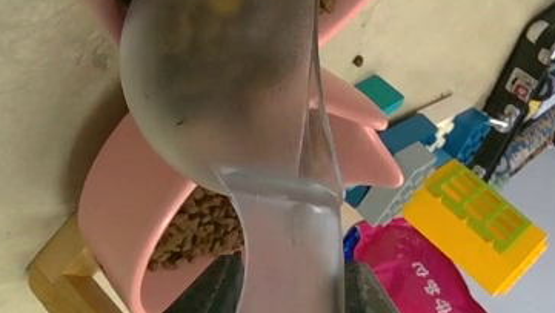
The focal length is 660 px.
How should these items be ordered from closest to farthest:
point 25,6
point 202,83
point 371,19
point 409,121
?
point 202,83 → point 25,6 → point 371,19 → point 409,121

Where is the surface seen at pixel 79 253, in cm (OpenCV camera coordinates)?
(-7.9, 4.0, 27.4)

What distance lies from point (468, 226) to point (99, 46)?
33.0 centimetres

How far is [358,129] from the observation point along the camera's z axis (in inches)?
11.20

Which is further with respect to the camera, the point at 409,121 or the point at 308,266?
the point at 409,121

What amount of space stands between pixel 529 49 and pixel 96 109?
452 mm

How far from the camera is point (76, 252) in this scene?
274 mm

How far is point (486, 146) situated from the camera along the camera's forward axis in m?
0.678

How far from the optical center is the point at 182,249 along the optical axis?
0.954ft

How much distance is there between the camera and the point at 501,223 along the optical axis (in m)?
0.488

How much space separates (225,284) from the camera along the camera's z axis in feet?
0.408

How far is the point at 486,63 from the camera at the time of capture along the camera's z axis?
22.48 inches

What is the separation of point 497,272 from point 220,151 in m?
0.390

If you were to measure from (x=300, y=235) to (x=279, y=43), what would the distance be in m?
0.037

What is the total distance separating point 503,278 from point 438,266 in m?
0.148

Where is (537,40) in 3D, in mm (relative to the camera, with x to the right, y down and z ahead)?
(233, -104, 573)

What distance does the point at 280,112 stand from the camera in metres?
0.126

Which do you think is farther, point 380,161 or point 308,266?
point 380,161

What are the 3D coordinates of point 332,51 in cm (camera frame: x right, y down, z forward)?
(3.0, -5.6, 34.9)

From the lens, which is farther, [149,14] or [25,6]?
[25,6]

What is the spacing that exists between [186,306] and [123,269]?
0.426 feet

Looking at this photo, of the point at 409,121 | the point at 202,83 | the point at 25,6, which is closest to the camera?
the point at 202,83

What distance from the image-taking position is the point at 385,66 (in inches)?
16.31
